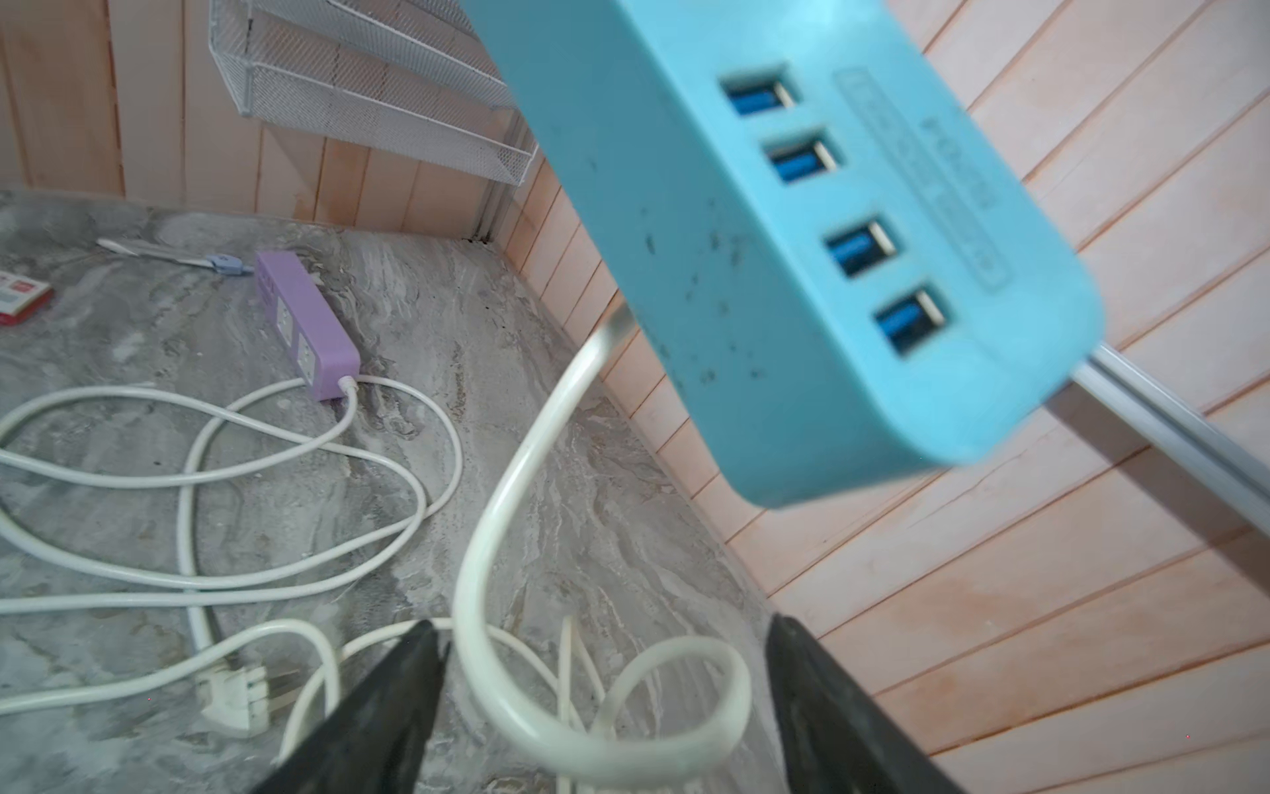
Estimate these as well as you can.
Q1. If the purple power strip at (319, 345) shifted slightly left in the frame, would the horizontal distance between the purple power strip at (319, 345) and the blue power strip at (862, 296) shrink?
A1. no

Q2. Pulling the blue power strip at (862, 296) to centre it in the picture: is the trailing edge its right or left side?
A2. right

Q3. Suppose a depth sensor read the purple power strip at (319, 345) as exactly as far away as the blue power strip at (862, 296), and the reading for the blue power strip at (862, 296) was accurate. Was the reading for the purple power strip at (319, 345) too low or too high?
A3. too low

